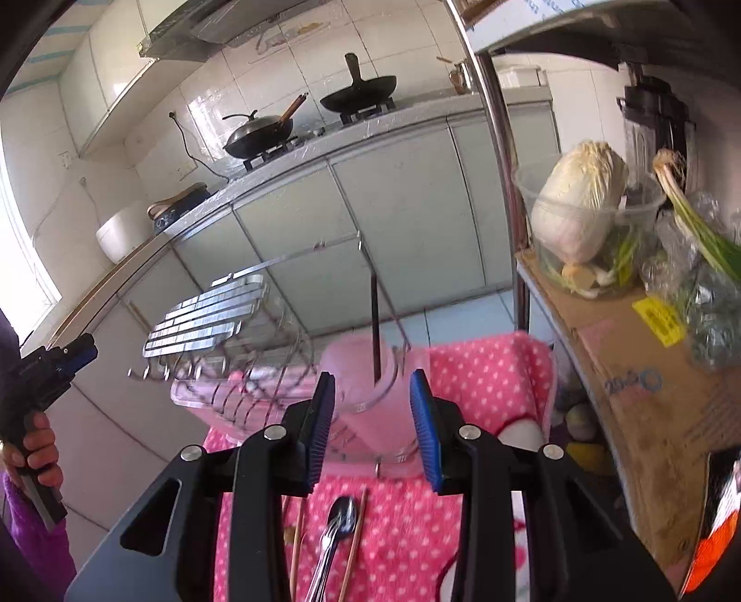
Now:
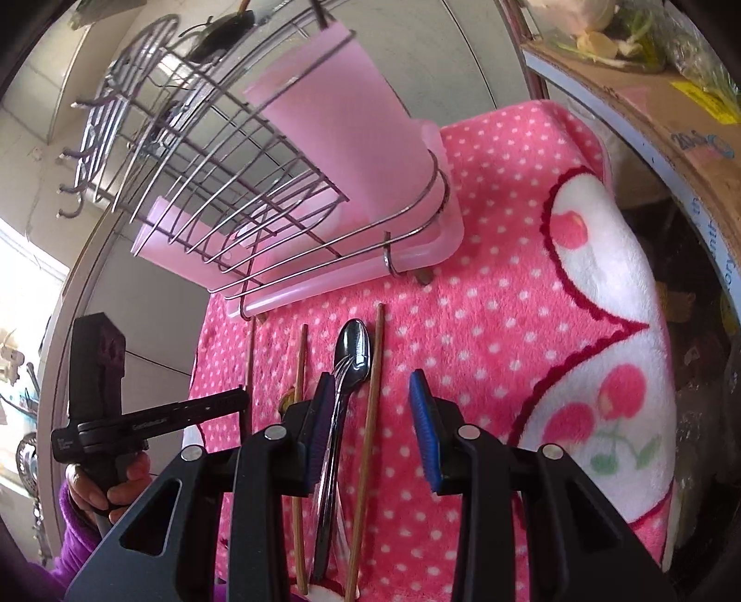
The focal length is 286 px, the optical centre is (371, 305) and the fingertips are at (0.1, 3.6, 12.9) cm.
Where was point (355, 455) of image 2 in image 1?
[338, 576]
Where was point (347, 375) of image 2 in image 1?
[337, 533]
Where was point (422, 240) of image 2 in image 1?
[402, 463]
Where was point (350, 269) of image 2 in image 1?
[350, 467]
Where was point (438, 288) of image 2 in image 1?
[406, 485]
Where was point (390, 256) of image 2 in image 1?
[379, 467]
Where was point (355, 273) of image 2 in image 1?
[353, 470]
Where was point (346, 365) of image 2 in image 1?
[337, 525]
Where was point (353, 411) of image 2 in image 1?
[340, 550]
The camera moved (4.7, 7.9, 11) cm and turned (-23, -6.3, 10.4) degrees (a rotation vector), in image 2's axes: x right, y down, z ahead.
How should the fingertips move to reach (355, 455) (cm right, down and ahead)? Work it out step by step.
Same point in image 1: (338, 576)
Lens distortion: too large to triangulate
Depth by eye ≈ 18.3 cm
Right of the camera ≈ -1.1 cm
Down from the camera ≈ 10.7 cm
Offset = (right, down, depth) - fingertips = (-1.1, 10.7, 18.3) - (0.1, 3.6, 12.9) = (-1.2, 7.1, 5.4) cm
Between the fingers? no
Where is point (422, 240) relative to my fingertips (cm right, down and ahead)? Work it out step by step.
Same point in image 1: (402, 463)
Lens distortion: too large to triangulate
Depth by eye ≈ 17.8 cm
Right of the camera ≈ 3.2 cm
Down from the camera ≈ -4.2 cm
Offset = (right, down, depth) - fingertips = (3.2, -4.2, 17.8) - (0.1, 3.6, 12.9) = (3.1, -7.8, 4.9) cm
Between the fingers? no
